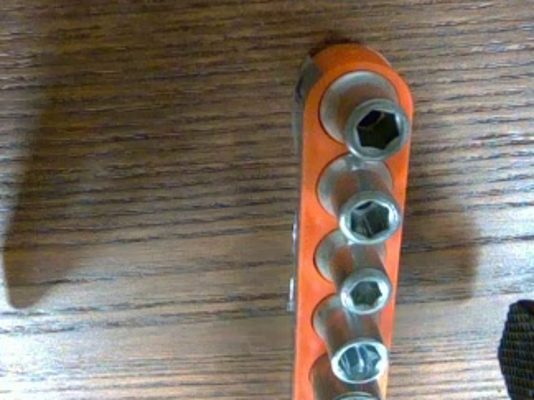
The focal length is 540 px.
Input: Tell me if the orange socket rail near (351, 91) is further right than the fingers.
Output: yes
Input: Using the camera on my hand, how far up or down is the orange socket rail from where I point? Use cm. A rough figure will do. Tell me briefly.
Output: It's 5 centimeters up.
